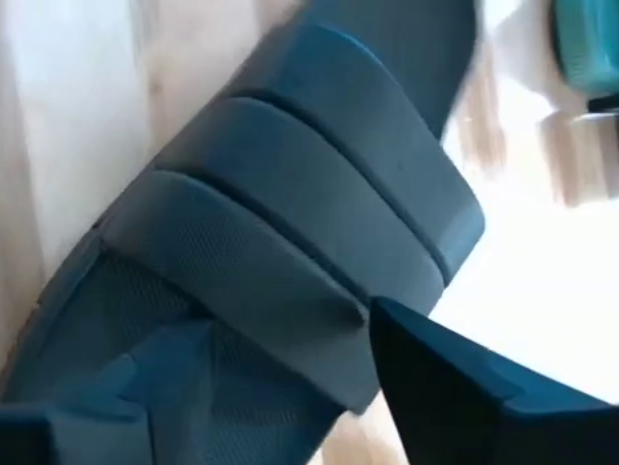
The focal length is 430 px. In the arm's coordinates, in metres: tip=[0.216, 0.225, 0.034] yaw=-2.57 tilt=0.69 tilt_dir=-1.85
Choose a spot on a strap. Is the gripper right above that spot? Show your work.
Strap: at (358, 360)
Going straight down, the gripper lands at: (302, 315)
Error right in the picture ≈ 0.010 m
Error up in the picture ≈ -0.010 m
Picture right, in the arm's axes = (cos(yaw), sin(yaw)) = (cos(-2.57), sin(-2.57)) = (-0.841, -0.541)
Picture up, in the arm's axes = (-sin(yaw), cos(yaw)) = (0.541, -0.841)
Move = error right × picture right + error up × picture up = 0.010 × (-0.841, -0.541) + (-0.010) × (0.541, -0.841) = (-0.014, 0.003) m
New position = tip + move = (0.216, 0.225) + (-0.014, 0.003) = (0.202, 0.228) m
Length of the move = √((-0.014)² + 0.003²) = 0.014 m
Lined up (within 0.02 m)? 0.014 < 0.02, so yes
